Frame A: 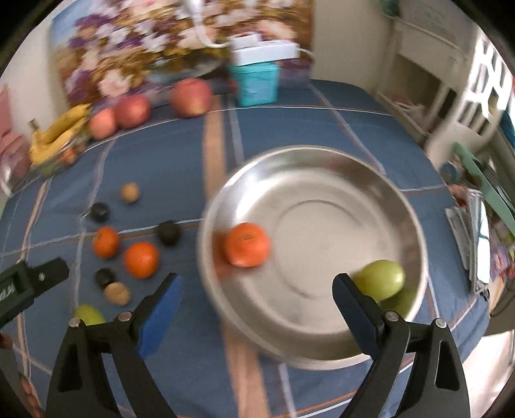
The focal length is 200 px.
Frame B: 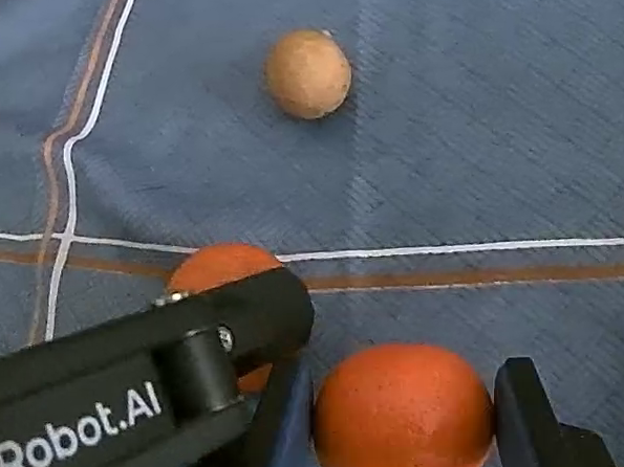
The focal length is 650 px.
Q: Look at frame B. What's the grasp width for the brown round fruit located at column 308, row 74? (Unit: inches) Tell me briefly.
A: I'd say 1.0 in.
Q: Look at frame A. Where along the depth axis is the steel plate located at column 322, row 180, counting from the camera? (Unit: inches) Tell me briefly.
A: I'd estimate 10.0 in.
